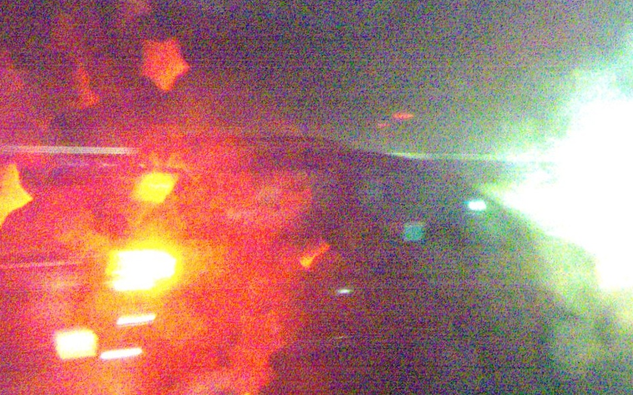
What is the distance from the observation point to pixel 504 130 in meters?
54.2

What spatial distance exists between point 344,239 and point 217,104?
38.6 metres

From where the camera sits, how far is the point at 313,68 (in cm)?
4693

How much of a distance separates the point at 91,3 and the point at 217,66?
11752mm

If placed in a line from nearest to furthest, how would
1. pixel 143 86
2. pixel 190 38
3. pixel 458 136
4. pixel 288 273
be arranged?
pixel 288 273 < pixel 458 136 < pixel 143 86 < pixel 190 38

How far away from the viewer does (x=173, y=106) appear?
3871cm

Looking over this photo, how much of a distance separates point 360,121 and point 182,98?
12087 millimetres

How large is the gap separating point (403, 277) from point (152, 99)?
123 feet

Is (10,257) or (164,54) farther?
(164,54)

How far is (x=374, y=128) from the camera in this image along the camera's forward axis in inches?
1810

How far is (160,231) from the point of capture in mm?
3675

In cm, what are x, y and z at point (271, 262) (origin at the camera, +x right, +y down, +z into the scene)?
(-22, 31, 330)

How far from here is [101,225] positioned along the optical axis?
12.3 feet

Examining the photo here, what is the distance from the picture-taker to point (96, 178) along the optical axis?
2943mm

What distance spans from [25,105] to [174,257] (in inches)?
36.5

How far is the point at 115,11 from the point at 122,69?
502 inches

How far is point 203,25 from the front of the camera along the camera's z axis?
54.8 m

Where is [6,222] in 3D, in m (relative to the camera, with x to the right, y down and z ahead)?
(-1.39, 0.11, 3.00)

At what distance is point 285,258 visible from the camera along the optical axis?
3379 mm

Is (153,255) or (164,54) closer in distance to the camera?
(153,255)

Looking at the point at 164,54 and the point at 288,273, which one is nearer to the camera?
the point at 288,273

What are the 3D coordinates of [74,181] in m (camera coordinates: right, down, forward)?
(-1.16, -0.08, 3.19)

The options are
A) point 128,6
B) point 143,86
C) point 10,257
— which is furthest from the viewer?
point 128,6
